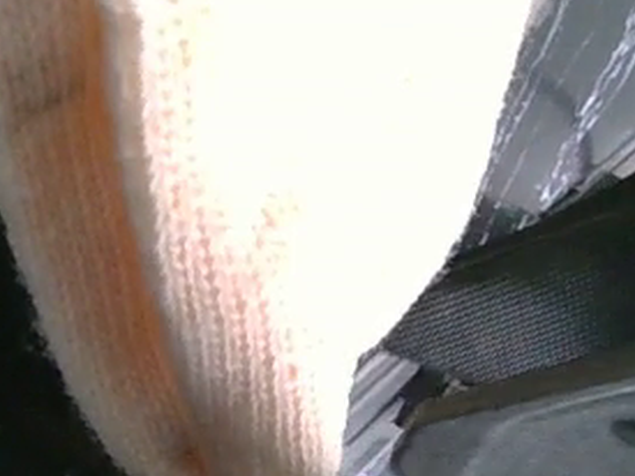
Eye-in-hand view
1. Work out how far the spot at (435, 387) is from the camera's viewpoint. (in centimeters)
34.8 cm
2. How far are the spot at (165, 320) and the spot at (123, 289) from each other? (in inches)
0.2 in
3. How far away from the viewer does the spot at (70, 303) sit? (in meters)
0.081 m
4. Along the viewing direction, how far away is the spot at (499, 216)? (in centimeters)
30.4 cm
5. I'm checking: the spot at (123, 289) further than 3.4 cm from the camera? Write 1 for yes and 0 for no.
1
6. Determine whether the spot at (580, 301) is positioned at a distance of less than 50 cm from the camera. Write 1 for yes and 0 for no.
1
